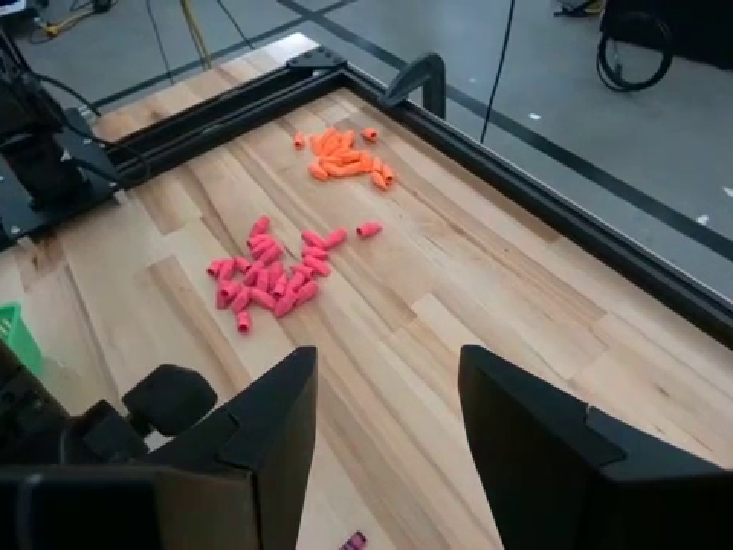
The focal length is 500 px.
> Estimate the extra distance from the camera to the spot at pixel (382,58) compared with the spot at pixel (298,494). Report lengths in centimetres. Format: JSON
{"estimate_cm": 232.7}
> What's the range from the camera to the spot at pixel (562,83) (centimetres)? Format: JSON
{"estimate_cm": 211.4}
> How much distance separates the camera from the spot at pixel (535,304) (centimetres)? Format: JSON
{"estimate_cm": 40.7}
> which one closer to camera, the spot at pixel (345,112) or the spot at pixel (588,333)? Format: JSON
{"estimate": "spot at pixel (588,333)"}
